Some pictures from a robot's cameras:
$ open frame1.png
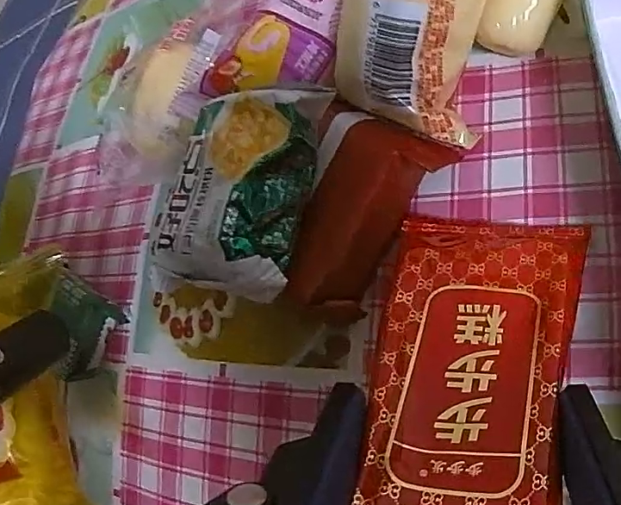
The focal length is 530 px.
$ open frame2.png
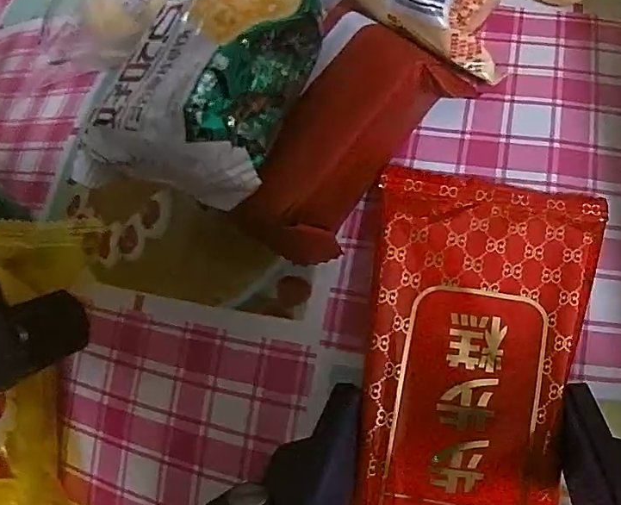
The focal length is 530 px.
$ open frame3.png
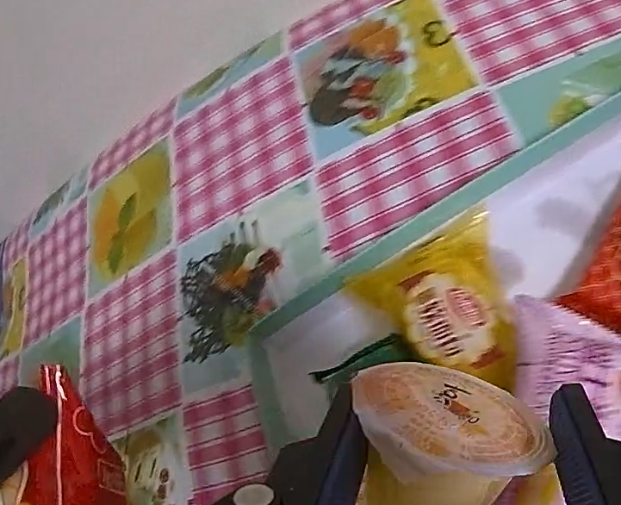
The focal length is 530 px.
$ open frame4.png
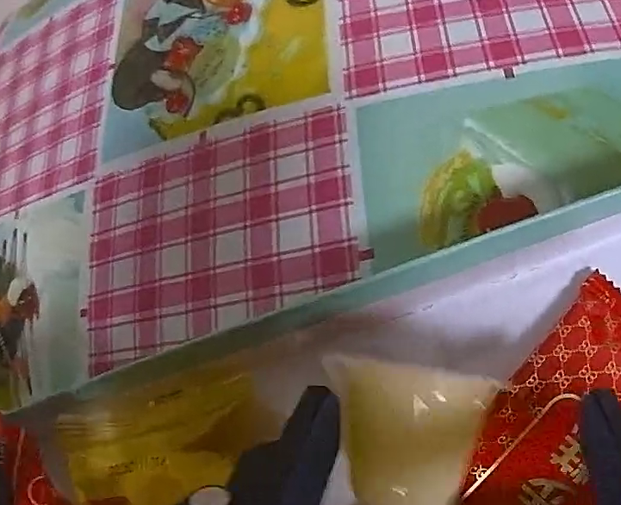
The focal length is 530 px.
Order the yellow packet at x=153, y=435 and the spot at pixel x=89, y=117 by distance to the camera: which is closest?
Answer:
yellow packet at x=153, y=435
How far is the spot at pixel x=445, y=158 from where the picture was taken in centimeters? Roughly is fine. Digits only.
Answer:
18
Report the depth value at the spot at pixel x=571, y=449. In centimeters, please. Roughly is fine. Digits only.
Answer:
12
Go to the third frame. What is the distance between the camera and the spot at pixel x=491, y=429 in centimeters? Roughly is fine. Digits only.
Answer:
10
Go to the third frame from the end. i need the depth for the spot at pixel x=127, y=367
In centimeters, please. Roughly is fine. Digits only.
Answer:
16
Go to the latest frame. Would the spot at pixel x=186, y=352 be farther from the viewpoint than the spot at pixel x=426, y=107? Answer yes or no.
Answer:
no
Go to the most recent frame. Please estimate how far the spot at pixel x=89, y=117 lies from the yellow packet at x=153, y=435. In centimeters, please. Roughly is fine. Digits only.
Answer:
18
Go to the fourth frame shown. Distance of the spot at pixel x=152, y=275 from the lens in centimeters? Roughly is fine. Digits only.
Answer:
21
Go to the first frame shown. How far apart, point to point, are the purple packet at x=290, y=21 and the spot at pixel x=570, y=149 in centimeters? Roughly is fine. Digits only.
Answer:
12
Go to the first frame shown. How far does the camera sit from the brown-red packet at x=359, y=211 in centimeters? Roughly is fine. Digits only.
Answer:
17
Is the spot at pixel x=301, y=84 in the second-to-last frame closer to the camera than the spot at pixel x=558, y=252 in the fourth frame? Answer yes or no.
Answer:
no
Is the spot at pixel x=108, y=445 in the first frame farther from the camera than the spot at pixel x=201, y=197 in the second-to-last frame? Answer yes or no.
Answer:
no
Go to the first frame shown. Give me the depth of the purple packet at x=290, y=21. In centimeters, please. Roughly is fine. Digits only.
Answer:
20
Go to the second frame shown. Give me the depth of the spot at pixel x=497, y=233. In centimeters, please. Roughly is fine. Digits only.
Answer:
12
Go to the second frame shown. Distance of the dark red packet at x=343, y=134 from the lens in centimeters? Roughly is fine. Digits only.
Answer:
13
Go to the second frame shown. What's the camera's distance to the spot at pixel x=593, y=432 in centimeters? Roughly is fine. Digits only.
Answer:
9
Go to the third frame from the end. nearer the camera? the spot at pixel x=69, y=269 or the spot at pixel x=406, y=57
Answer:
spot at pixel x=406, y=57
